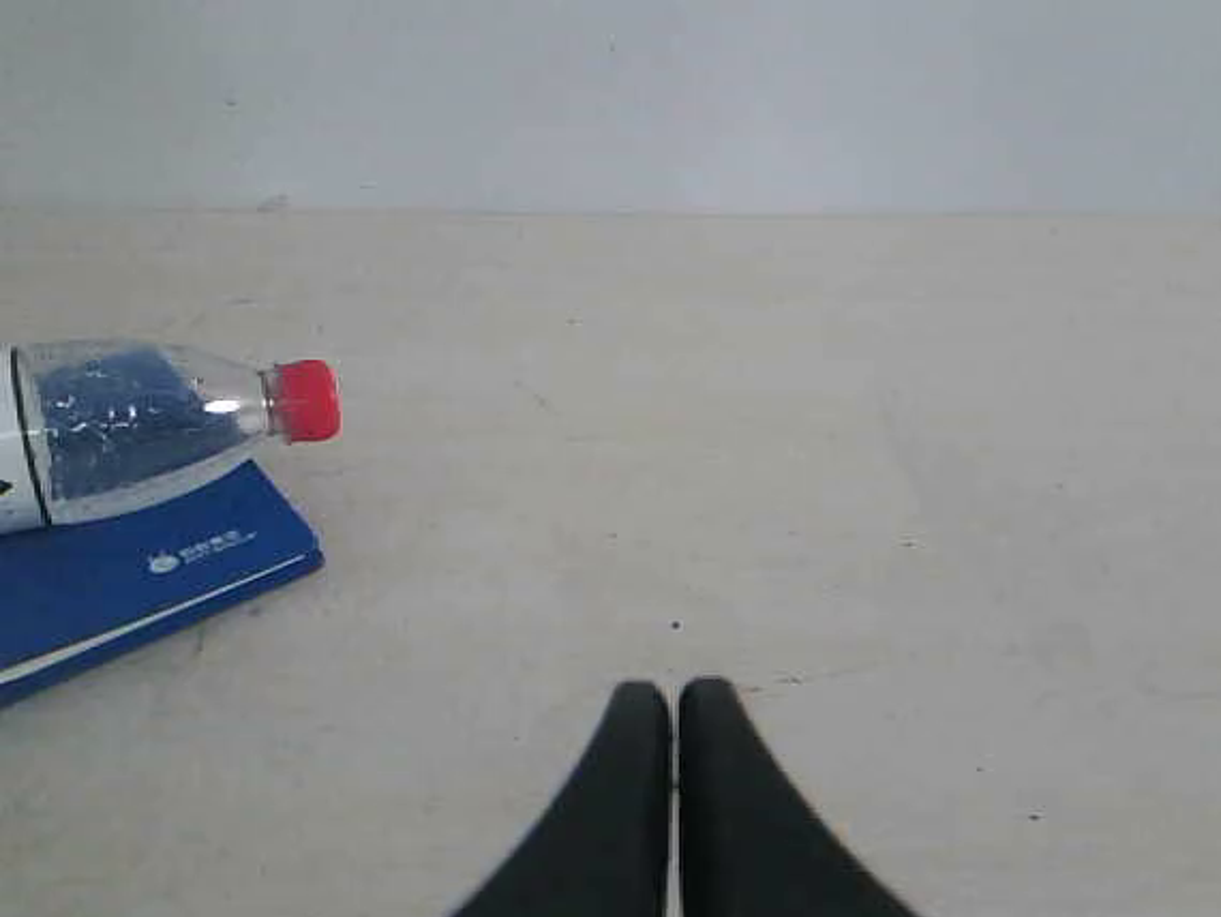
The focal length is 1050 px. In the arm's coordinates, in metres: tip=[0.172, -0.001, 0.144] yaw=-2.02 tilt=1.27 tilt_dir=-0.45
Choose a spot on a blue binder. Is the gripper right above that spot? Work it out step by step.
Blue binder: at (151, 575)
Going straight down, the gripper lands: below the image
Gap right in the image: about -0.182 m
Gap up in the image: about 0.196 m
Image right, in the arm's axes = (cos(yaw), sin(yaw)) = (cos(-2.02), sin(-2.02)) = (-0.434, -0.901)
Image up, in the arm's axes = (-sin(yaw), cos(yaw)) = (0.901, -0.434)
Move = gap right * image right + gap up * image up = -0.182 * (-0.434, -0.901) + 0.196 * (0.901, -0.434) = (0.256, 0.079) m
Goal = tip + move = (0.172, -0.001) + (0.256, 0.079) = (0.428, 0.078) m
Distance to move = sqrt(0.256^2 + 0.079^2) = 0.268 m
Lined up (within 0.02 m)? 0.268 >= 0.02, so no
